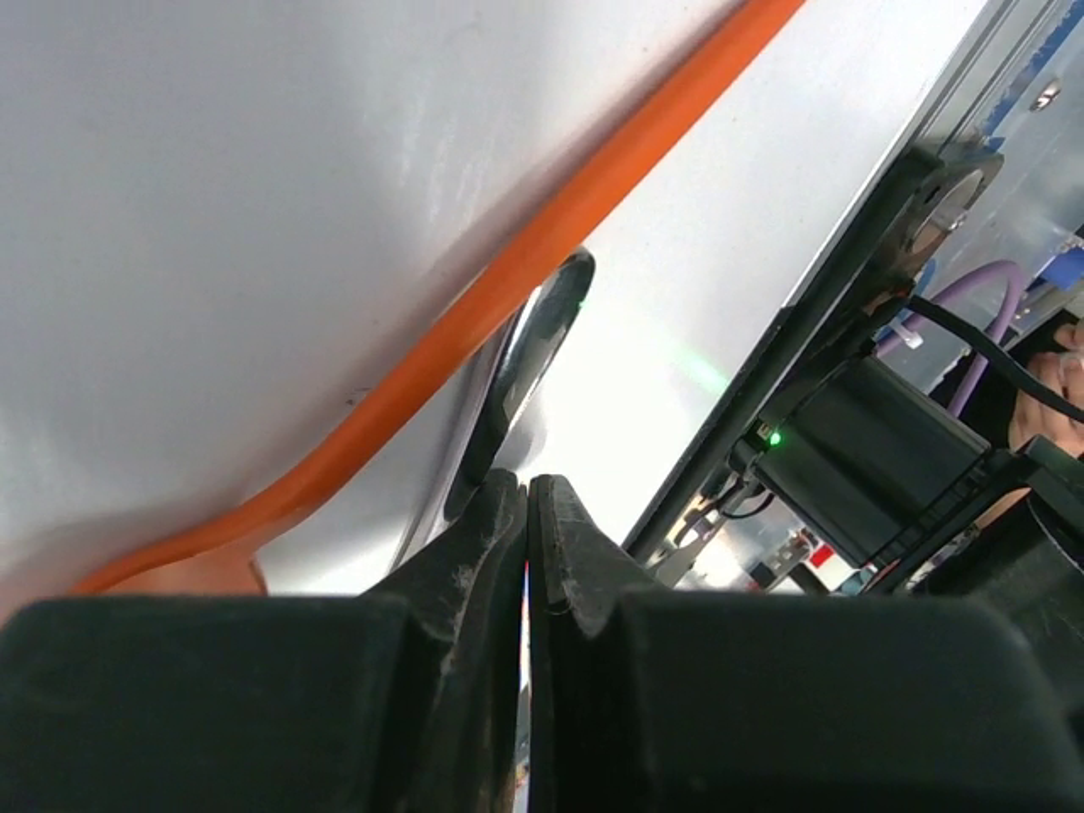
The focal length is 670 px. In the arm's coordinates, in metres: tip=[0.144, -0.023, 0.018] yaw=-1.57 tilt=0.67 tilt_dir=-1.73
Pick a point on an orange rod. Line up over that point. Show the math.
Orange rod: pixel (619, 165)
Where the gripper would land: (512, 468)
Gap right in the image ~ 0.018 m
Gap up in the image ~ 0.076 m
Image right, in the arm's axes = (cos(yaw), sin(yaw)) = (cos(-1.57), sin(-1.57)) = (0.001, -1.000)
Image up, in the arm's axes = (-sin(yaw), cos(yaw)) = (1.000, 0.001)
Move = gap right * image right + gap up * image up = 0.018 * (0.001, -1.000) + 0.076 * (1.000, 0.001) = (0.076, -0.018) m
Goal = tip + move = (0.144, -0.023) + (0.076, -0.018) = (0.220, -0.041) m
Length of the move = sqrt(0.076**2 + (-0.018)**2) = 0.078 m
Lined up to begin with (within 0.02 m)? 0.078 >= 0.02, so no
